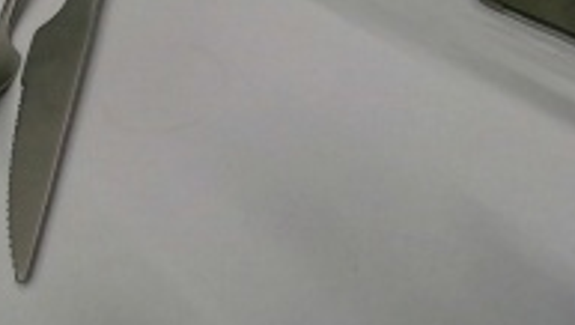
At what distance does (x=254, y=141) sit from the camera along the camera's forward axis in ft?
0.590

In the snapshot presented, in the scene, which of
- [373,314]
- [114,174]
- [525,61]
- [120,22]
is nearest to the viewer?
[373,314]

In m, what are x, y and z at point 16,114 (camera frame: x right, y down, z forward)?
(-0.083, -0.015, 0.190)

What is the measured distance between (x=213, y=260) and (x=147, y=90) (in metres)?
0.064

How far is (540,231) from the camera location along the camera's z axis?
0.520 ft

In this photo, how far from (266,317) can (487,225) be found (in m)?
0.057

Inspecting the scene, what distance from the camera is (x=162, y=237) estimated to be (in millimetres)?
161

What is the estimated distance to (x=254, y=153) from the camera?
0.582 ft

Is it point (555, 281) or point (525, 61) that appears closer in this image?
point (555, 281)

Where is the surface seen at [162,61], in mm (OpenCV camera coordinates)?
(-40, -32, 202)

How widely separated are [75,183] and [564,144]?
0.421 feet

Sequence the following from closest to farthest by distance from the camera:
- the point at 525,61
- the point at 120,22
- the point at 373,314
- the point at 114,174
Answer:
the point at 373,314, the point at 114,174, the point at 525,61, the point at 120,22

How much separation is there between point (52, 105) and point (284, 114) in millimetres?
70

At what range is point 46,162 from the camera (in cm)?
17.6

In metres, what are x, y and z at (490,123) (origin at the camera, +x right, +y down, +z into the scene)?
(0.053, -0.011, 0.180)

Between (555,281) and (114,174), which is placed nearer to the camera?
(555,281)

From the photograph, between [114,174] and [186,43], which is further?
[186,43]

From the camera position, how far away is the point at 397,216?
0.163 metres

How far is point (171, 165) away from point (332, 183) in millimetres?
44

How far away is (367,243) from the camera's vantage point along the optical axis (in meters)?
0.158

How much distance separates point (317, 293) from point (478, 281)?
35 millimetres

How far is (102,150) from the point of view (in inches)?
7.08

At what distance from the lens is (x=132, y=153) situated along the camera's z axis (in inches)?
7.04
